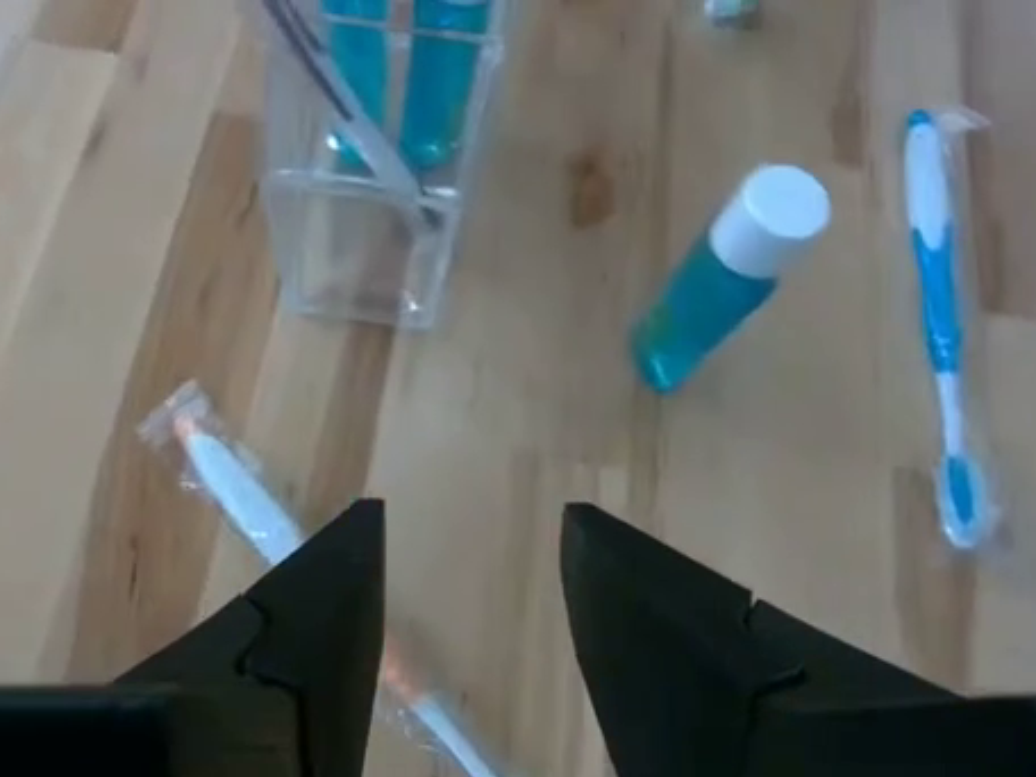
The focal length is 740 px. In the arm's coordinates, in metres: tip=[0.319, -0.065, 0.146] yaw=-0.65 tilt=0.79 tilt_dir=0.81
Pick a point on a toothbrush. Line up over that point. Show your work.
Toothbrush: pixel (966, 512)
Going straight down, the gripper lands at: (397, 659)
Error right in the picture ~ 0.190 m
Error up in the picture ~ 0.045 m
Picture right, in the arm's axes = (cos(yaw), sin(yaw)) = (cos(-0.65), sin(-0.65)) = (0.796, -0.605)
Picture up, in the arm's axes = (-sin(yaw), cos(yaw)) = (0.605, 0.796)
Move = error right * picture right + error up * picture up = 0.190 * (0.796, -0.605) + 0.045 * (0.605, 0.796) = (0.178, -0.079) m
New position = tip + move = (0.319, -0.065) + (0.178, -0.079) = (0.497, -0.144) m
Length of the move = sqrt(0.178**2 + (-0.079)**2) = 0.195 m
Lined up before the move (within 0.02 m)? 0.195 >= 0.02, so no
